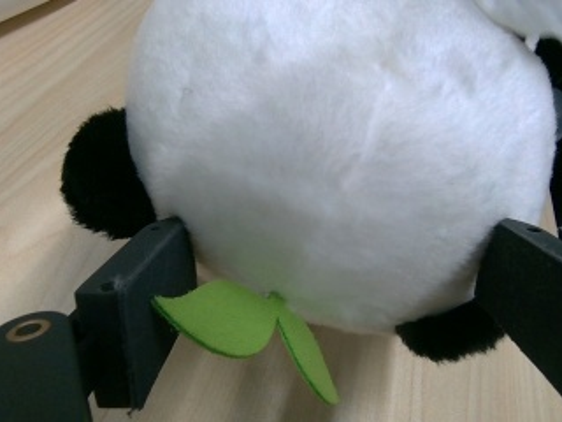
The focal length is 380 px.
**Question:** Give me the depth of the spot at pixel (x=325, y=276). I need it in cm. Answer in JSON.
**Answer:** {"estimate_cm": 8.2}

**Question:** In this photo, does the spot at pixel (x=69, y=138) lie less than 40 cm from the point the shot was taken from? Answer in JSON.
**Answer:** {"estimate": true}

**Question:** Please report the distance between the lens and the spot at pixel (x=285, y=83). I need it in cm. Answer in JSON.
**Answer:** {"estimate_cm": 7.1}

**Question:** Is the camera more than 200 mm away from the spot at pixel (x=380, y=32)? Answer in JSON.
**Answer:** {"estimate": false}

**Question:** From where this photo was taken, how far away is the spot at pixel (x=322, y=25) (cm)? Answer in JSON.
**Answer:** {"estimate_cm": 7.3}

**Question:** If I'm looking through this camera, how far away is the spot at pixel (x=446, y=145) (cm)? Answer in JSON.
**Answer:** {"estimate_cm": 7.3}

